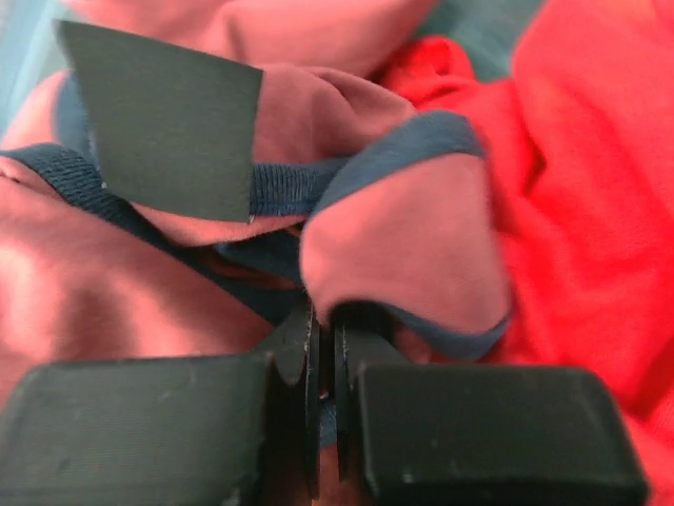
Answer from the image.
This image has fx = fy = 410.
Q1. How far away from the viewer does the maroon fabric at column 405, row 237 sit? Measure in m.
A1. 0.104 metres

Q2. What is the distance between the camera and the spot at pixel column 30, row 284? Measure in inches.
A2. 4.0 inches

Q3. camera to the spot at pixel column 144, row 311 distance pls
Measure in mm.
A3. 106 millimetres

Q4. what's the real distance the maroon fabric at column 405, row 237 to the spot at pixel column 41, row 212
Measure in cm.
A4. 9.4 centimetres

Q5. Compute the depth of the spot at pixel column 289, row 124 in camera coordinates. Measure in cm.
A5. 12.8 centimetres

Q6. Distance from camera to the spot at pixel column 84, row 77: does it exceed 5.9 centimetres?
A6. yep

